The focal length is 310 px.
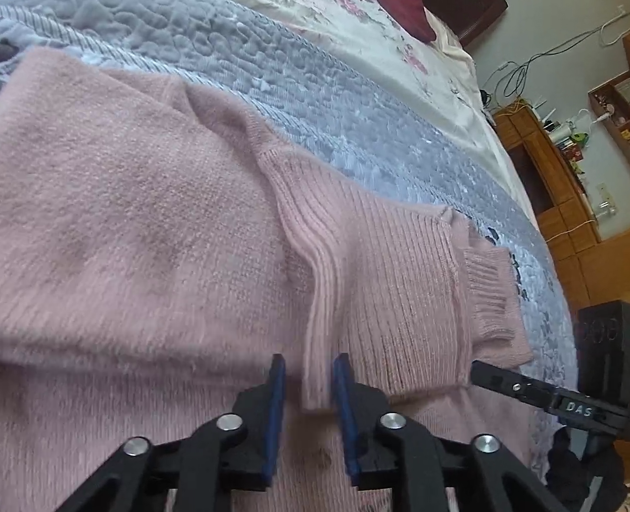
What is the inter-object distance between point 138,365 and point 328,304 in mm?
78

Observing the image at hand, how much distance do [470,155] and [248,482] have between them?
602 mm

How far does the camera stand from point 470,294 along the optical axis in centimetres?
26.6

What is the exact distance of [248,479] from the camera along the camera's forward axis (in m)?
0.056

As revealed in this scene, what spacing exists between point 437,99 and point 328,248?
2.042 ft

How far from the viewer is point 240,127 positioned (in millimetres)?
182

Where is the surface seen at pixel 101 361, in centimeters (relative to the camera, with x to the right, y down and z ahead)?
(-6.6, 3.1, 7.6)

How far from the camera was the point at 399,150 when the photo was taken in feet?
1.154

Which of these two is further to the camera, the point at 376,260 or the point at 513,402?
the point at 513,402

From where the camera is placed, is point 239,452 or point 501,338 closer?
point 239,452

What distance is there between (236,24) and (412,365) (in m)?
0.328

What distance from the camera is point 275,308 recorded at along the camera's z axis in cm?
13.9

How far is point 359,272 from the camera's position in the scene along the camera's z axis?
0.171 m

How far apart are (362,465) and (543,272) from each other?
0.659 m

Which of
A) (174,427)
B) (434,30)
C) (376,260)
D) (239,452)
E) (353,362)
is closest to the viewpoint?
(239,452)

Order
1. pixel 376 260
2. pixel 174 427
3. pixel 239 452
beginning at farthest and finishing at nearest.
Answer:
pixel 376 260 → pixel 174 427 → pixel 239 452

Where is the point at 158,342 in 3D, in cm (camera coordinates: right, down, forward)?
(-5.1, 2.7, 9.0)

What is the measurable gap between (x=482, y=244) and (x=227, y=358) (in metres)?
0.351

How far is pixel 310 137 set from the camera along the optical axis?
0.842 feet

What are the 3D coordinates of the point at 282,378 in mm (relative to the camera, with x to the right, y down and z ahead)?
(-11, 41, 99)

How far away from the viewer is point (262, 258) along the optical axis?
0.482ft

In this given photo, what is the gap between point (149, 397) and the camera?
89 mm

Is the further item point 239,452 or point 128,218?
point 128,218
